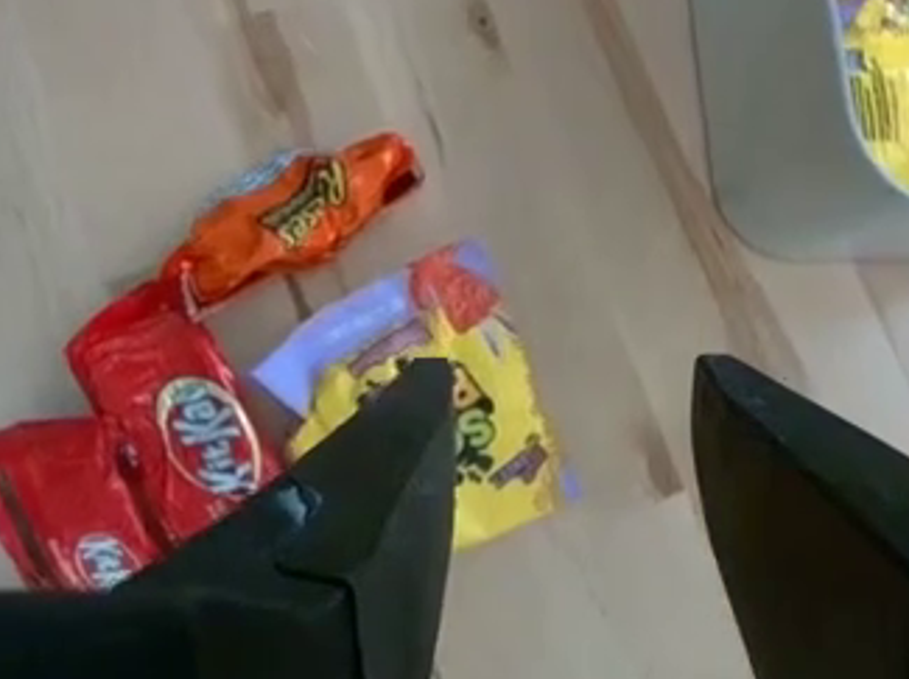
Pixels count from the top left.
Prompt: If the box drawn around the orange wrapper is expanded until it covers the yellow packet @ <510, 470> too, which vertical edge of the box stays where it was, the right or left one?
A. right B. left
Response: B. left

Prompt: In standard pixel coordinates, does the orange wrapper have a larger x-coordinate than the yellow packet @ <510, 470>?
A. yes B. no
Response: B. no

